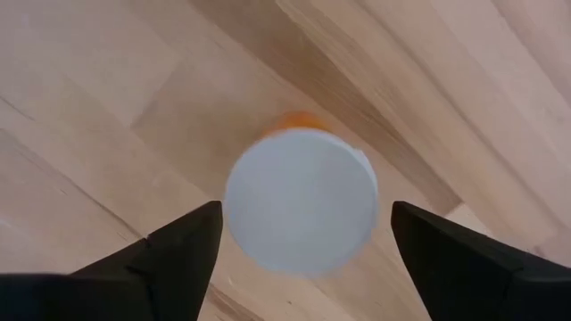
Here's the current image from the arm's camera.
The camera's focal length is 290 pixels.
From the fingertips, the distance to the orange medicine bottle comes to 2.9 cm.
